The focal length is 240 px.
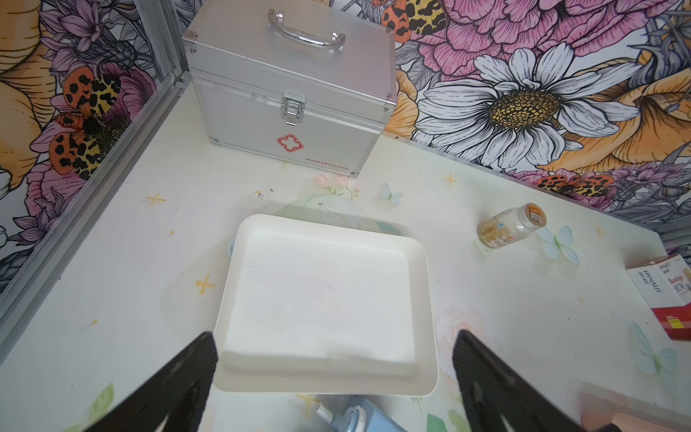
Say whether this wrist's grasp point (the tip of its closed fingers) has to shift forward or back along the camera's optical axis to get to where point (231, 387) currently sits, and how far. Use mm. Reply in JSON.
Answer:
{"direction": "forward", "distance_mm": 171}

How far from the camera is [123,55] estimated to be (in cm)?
36.6

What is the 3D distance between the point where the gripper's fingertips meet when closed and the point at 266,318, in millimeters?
243

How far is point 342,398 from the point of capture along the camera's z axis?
0.961 feet

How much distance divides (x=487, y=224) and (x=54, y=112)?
641mm

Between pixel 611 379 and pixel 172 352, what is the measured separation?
0.647 metres

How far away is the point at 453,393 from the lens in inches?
12.76

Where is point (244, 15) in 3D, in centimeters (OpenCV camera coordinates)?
(-11.5, -22.1, 29.6)

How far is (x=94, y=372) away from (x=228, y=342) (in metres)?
0.128

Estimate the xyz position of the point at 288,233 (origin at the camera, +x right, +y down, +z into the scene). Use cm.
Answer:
(-7.2, 3.3, 35.3)

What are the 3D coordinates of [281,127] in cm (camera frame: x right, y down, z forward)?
(-7.9, -10.8, 34.2)

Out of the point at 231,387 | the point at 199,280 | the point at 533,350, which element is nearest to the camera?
the point at 231,387

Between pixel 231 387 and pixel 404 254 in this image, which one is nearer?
pixel 231 387

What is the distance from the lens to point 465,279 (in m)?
0.402

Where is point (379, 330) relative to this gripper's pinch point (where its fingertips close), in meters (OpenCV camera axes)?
(0.056, 0.106, 0.237)

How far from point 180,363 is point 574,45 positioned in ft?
1.741

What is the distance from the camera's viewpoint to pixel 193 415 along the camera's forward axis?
81 mm

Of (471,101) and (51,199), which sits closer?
(51,199)

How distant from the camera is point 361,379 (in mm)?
304

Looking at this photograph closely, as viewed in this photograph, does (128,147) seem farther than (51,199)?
Yes

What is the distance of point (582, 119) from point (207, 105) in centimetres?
60.9

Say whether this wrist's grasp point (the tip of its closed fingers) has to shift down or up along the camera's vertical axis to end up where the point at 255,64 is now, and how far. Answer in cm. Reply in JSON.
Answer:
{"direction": "up", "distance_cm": 20.3}

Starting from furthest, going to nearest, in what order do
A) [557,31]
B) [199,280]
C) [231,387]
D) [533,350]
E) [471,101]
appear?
[471,101], [533,350], [557,31], [199,280], [231,387]

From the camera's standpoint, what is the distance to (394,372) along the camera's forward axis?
1.038ft

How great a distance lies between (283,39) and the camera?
297 mm

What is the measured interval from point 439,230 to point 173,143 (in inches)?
18.01

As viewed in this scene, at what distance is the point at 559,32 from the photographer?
33.1 cm
